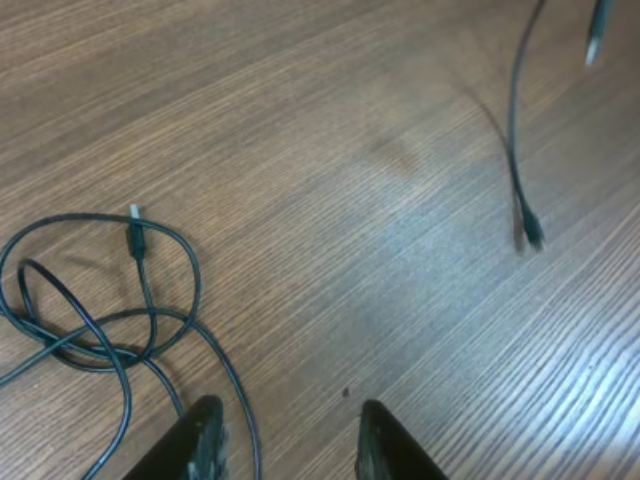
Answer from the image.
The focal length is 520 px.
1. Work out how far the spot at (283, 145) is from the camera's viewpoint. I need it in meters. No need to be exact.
0.36
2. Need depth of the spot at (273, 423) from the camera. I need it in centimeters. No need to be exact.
30
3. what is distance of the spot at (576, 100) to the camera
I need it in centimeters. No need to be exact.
49
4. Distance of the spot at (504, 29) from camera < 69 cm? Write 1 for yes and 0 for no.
1
